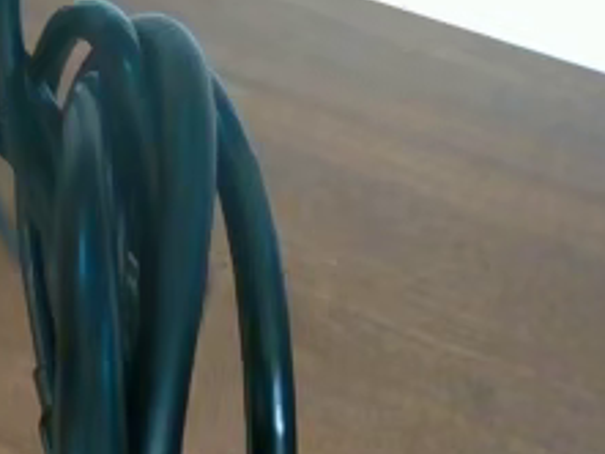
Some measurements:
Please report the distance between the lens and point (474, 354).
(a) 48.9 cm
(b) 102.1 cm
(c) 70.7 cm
(a)
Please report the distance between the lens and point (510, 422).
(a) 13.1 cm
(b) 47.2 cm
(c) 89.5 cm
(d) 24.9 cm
(b)
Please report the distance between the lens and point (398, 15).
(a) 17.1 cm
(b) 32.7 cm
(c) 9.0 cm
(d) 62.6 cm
(d)
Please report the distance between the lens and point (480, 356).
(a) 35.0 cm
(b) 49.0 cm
(b)
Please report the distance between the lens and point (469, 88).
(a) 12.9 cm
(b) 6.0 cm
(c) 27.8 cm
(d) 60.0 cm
(d)
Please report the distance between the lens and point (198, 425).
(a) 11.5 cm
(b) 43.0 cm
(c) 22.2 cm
(b)
